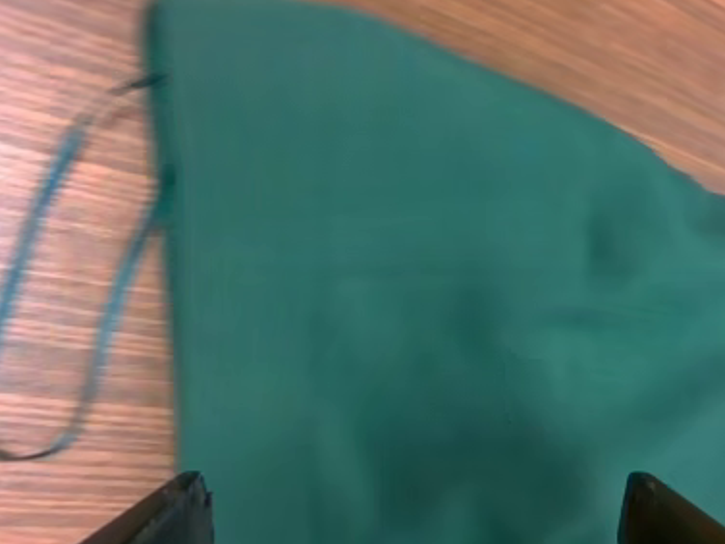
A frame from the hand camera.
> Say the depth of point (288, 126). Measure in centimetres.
20.9 cm
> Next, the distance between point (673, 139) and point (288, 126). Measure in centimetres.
17.1 cm
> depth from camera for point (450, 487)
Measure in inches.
8.5 in
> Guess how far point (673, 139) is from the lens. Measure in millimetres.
265 mm
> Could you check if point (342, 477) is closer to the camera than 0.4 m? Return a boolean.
true
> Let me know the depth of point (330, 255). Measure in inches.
8.3 in
